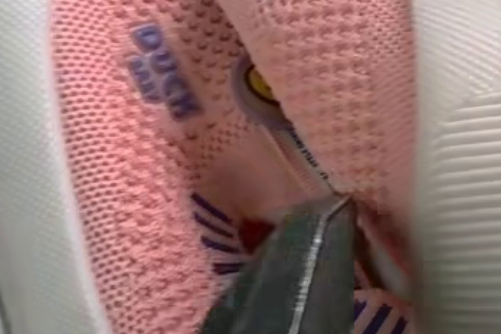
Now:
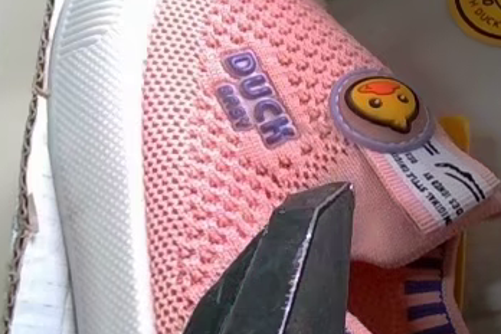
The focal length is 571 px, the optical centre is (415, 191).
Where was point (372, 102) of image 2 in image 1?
moved
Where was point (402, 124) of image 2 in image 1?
moved
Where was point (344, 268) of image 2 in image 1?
on the gripper
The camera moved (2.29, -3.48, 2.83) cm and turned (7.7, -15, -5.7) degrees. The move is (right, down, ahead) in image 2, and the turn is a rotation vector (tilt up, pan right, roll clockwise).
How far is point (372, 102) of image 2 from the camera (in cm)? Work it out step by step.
Match in image 1: it moved, so can't triangulate
Depth ≈ 12.1 cm
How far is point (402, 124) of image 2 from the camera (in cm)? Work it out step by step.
Match in image 1: it moved, so can't triangulate
Depth ≈ 12.0 cm
